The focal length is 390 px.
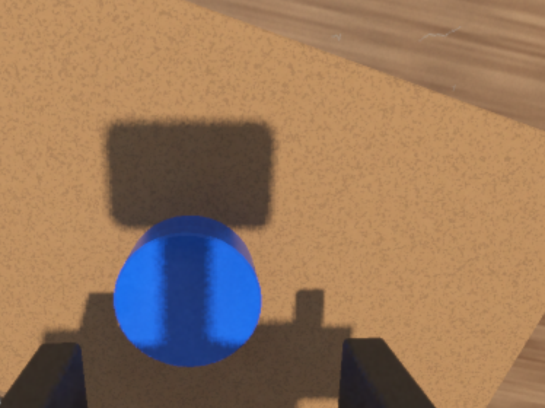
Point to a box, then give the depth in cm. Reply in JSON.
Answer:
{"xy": [229, 130], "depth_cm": 12.7}

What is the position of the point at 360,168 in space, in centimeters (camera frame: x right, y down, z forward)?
(2.8, -1.2, 13.6)

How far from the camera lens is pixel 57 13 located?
11.1 cm

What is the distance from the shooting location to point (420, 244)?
0.479 feet

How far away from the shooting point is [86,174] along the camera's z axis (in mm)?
123

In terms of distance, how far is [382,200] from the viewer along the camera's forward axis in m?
0.14

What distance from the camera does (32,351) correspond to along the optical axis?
13.4cm

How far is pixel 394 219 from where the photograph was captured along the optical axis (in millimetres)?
142

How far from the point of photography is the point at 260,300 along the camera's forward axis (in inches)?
4.72

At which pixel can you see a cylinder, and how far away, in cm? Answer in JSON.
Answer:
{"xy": [188, 292], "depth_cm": 11.6}

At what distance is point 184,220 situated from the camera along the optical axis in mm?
124

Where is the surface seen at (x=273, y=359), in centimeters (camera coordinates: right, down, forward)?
(0.0, 5.9, 14.9)
